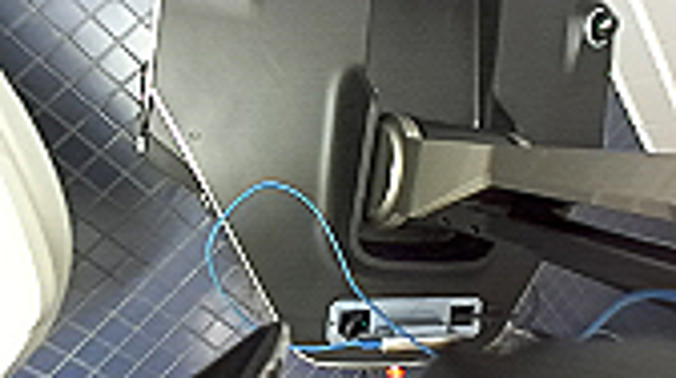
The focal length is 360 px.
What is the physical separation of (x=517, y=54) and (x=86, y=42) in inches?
26.39

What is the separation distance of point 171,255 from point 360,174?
0.475 m

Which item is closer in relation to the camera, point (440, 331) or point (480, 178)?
point (480, 178)

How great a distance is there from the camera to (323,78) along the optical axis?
0.410 m

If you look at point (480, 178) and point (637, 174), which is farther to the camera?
point (480, 178)

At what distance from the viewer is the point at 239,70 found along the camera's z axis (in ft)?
1.248

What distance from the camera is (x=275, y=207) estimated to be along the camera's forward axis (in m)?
0.395

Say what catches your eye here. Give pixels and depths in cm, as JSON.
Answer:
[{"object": "dark blue floor tiles", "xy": [110, 291], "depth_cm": 67.0}]

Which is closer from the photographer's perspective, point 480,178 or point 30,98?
point 480,178

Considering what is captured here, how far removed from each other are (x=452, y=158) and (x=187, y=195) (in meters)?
0.537

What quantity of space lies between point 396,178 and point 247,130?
16.6 cm

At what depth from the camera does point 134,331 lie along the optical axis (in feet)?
2.275

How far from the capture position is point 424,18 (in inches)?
19.16

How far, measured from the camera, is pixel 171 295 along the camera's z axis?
703mm

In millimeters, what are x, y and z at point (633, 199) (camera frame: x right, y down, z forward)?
(159, 0, 188)

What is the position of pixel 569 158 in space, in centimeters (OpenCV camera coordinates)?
(14.4, -2.5, 21.8)

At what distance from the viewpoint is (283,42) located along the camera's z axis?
0.394 metres

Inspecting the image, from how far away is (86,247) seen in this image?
64.7cm
